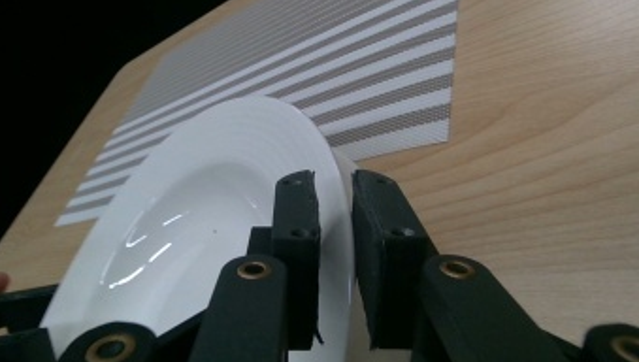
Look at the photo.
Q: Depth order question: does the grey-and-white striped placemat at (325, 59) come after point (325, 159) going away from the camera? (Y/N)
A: Y
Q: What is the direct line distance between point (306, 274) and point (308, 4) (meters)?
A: 0.37m
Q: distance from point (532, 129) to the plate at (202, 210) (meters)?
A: 0.16m
